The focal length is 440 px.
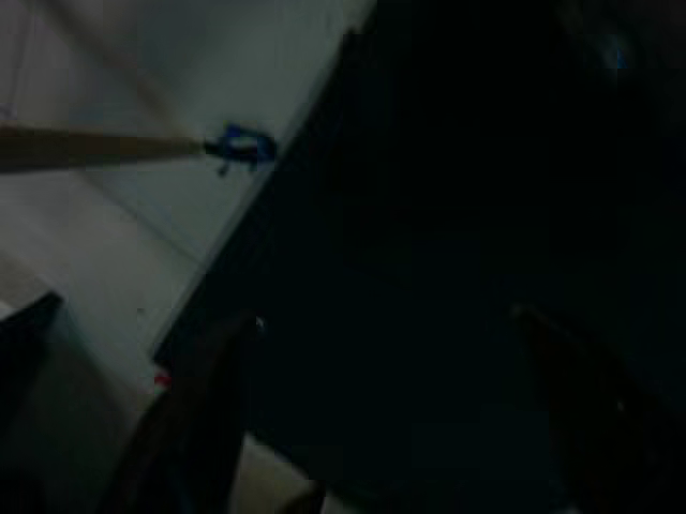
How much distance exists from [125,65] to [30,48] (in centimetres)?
7.1

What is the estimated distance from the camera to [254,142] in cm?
26.3

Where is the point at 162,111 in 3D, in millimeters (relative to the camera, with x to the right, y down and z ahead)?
(-117, -92, 277)

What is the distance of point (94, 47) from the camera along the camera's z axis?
0.270 m

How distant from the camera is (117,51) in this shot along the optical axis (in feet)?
0.875

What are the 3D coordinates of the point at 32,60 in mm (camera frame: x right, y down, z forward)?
(-206, -128, 285)

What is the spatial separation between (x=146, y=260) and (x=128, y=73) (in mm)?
141

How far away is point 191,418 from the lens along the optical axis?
0.068m

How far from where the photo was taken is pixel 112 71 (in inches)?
10.77

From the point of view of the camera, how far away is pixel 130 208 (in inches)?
12.69

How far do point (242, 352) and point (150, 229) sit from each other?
0.271 meters

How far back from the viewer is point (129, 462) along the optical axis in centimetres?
6.2

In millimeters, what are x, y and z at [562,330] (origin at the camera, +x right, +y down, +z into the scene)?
(43, 15, 86)

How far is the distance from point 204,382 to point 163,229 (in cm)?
27.7

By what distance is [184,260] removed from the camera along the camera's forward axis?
1.087ft

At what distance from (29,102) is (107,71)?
7.2cm

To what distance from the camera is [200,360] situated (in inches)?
3.10
